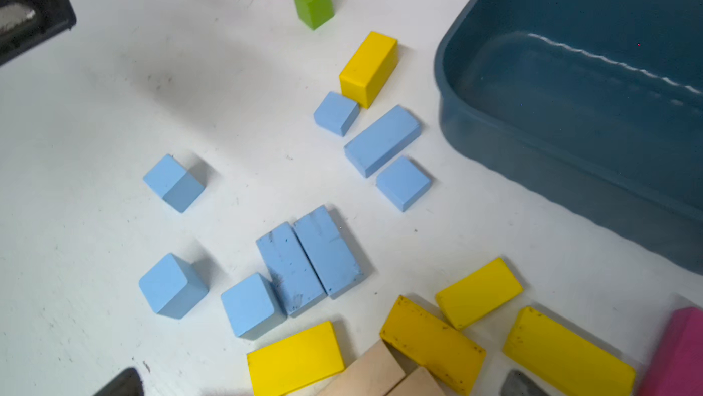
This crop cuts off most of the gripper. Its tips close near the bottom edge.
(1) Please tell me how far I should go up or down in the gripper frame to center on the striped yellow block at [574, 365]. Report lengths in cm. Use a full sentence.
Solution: For the arm to point straight at the striped yellow block at [574, 365], its up/down shift in the gripper's own frame is 8.2 cm down.
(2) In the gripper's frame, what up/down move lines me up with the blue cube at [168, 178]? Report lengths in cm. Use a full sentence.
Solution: For the arm to point straight at the blue cube at [168, 178], its up/down shift in the gripper's frame is 2.6 cm down.
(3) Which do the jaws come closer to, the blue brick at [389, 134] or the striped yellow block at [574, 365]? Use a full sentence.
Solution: Weighing the blue brick at [389, 134] against the striped yellow block at [574, 365], the one closer to the hand is the striped yellow block.
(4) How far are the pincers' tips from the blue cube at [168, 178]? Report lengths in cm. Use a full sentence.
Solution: The blue cube at [168, 178] sits 23.6 cm from the gripper's fingertips.
